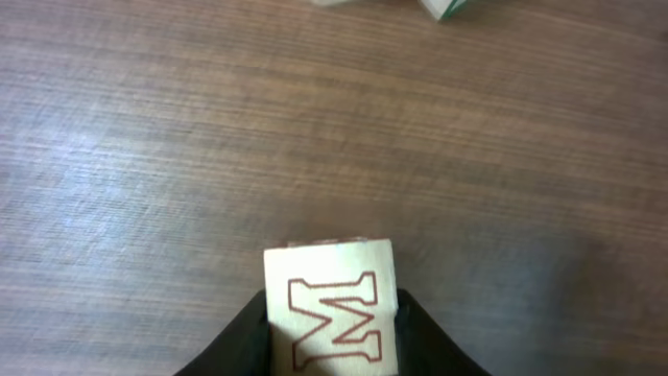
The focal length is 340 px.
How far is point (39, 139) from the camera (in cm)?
10.3
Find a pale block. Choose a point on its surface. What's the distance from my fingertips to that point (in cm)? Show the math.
Where the fingertips would meet: pixel (331, 309), depth ≈ 9.5 cm
Pale block: pixel (330, 282), depth ≈ 7.5 cm
Forward = object depth - fingertip depth = 7.5 - 9.5 = -2.0 cm
Right of the fingertips ≈ 0.0 cm
Down from the fingertips ≈ -1.3 cm
Distance = √(forward² + right² + down²) = √((-2.0)² + 0.0² + (-1.3)²) = 2.4 cm
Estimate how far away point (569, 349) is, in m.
0.11
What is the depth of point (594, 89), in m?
0.13
